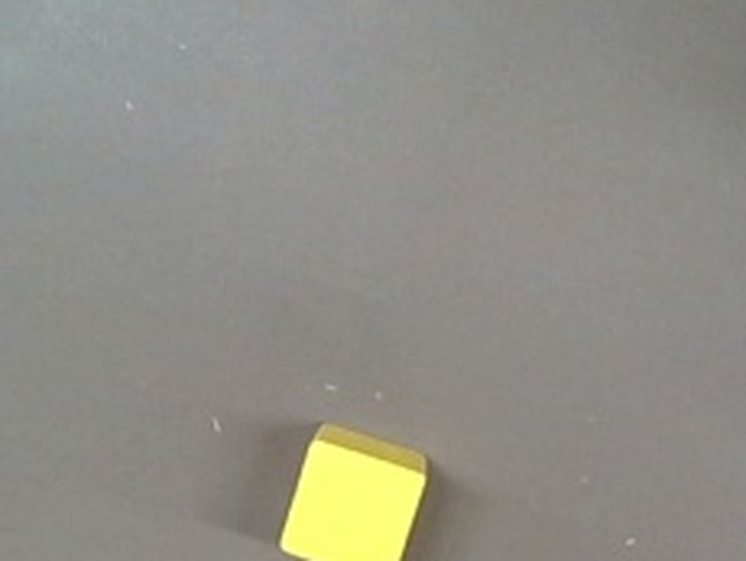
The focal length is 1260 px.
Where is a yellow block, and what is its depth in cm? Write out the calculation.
Location: (361, 484)
Opposite edges: (300, 485), (411, 522)
Size in the image = √((411 - 300)² + (522 - 485)²) = 117 px
Actual size ≈ 4.8 cm
Depth = focal length × actual size / size in the image = 1260 × 4.8 / 117 = 51.7 cm
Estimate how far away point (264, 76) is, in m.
0.542
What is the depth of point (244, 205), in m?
0.551
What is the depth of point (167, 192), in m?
0.551
